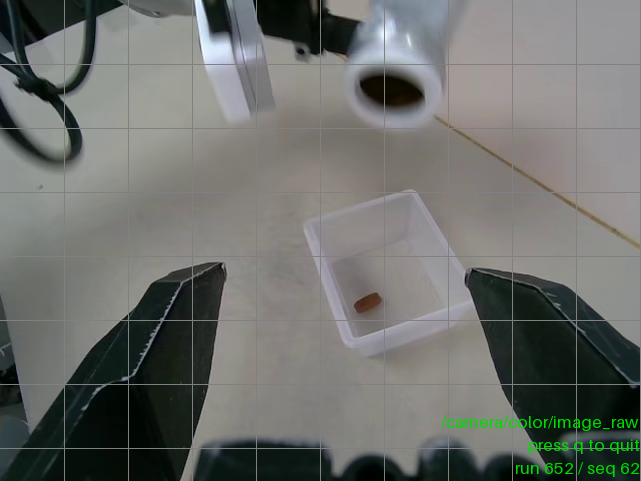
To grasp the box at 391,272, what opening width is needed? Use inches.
Approx. 3 inches
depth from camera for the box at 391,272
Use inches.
Approx. 10 inches
